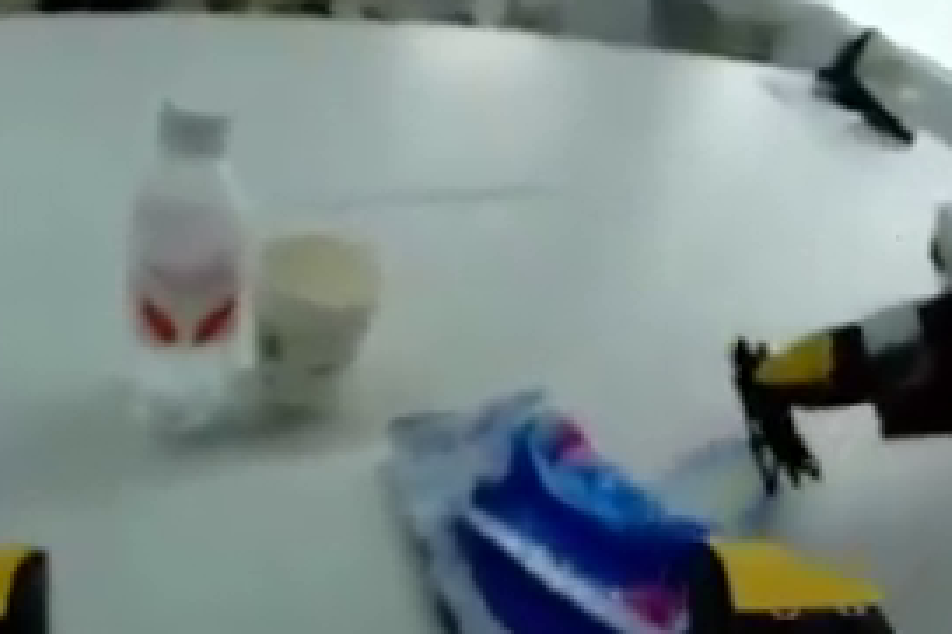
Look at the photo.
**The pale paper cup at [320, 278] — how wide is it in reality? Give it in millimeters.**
approximately 58 millimeters

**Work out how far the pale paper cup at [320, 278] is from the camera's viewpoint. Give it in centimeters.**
approximately 39.3 centimeters

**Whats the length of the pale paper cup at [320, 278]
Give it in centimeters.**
approximately 9.5 centimeters

